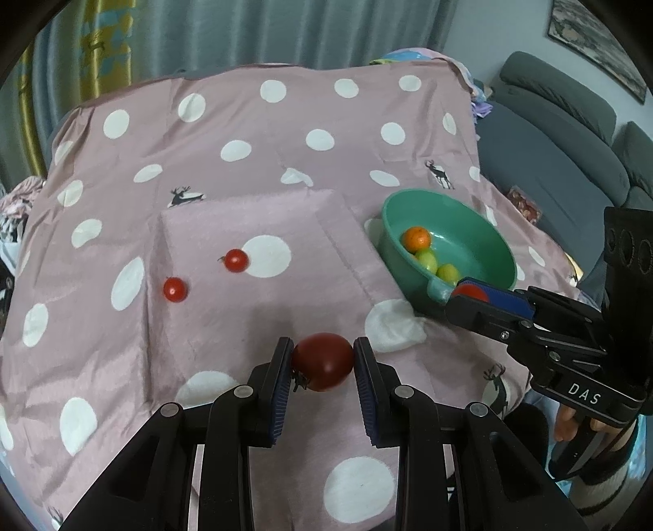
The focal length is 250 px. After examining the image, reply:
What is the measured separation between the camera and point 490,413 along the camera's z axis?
0.06 meters

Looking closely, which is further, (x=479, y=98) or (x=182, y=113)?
(x=479, y=98)

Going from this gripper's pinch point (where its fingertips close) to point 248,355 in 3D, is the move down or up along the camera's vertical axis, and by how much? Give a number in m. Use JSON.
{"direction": "down", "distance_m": 0.041}

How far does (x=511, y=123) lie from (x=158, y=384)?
1136 millimetres

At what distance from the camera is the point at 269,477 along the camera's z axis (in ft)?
0.51

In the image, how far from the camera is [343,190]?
0.44 meters

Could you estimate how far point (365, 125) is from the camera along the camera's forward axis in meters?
0.56

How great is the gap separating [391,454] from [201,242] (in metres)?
0.33

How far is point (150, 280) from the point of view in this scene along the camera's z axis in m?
0.23

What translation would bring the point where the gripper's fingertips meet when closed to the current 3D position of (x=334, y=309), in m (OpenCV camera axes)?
(0.012, -0.001, 0.147)

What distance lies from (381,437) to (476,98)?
101.9cm

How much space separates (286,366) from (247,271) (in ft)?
0.73

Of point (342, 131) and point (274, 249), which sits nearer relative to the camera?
point (274, 249)

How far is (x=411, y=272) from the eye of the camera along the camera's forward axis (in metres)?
0.25

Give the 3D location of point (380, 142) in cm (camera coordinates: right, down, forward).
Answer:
(14.5, -35.0, 56.5)

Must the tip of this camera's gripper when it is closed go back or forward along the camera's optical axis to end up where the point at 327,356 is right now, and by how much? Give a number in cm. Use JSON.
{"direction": "back", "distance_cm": 2.8}

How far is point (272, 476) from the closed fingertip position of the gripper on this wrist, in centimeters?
13.5

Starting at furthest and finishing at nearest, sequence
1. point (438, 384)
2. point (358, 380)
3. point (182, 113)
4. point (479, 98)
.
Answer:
1. point (479, 98)
2. point (182, 113)
3. point (438, 384)
4. point (358, 380)

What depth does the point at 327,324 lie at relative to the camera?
10.51 inches

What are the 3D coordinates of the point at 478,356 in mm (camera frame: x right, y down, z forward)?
(184, 92, 250)

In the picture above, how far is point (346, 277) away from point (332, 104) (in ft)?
1.65

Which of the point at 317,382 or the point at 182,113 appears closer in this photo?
the point at 317,382

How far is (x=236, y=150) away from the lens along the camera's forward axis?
1.537ft

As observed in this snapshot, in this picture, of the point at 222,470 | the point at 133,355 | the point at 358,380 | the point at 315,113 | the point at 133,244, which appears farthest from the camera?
the point at 315,113

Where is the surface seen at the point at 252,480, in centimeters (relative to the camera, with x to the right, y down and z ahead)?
(-5.8, 16.3, 14.9)

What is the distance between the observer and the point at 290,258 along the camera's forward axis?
32.0cm

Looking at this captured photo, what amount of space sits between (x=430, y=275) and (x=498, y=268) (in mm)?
172
